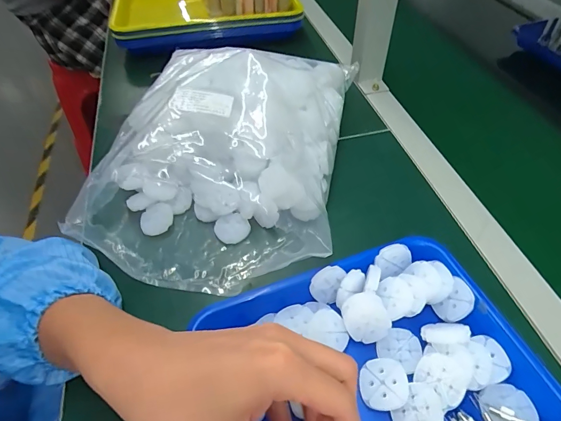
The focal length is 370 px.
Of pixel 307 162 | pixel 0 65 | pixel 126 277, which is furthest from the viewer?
pixel 0 65

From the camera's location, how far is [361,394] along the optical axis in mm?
276

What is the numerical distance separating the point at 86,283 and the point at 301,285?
0.587ft

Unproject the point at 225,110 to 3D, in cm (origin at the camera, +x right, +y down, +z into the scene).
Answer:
(-5.6, -10.1, 36.9)

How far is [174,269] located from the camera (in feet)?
1.198

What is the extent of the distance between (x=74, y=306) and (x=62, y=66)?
120.6 cm

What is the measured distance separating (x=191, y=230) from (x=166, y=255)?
0.037 meters

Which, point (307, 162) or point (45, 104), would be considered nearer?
point (307, 162)

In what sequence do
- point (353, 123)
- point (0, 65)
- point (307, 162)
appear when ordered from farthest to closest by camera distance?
point (0, 65) → point (353, 123) → point (307, 162)

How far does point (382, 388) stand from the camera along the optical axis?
0.885ft

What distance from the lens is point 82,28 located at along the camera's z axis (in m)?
1.159

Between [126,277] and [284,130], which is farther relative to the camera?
[284,130]

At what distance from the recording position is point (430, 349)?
286 millimetres

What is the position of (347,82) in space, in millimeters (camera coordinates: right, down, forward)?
(96, -183, 526)

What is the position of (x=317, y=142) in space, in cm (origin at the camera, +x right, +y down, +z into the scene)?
(4.2, -7.7, 41.6)

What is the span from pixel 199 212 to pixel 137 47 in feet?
1.421

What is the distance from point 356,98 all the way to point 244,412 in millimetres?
432

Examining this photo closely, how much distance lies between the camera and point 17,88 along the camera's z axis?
1277 millimetres

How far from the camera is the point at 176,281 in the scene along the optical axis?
14.05 inches

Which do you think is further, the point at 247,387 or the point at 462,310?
the point at 462,310

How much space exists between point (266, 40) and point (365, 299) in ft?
1.924

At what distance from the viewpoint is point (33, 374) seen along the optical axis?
0.916ft

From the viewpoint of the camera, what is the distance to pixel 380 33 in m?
0.533
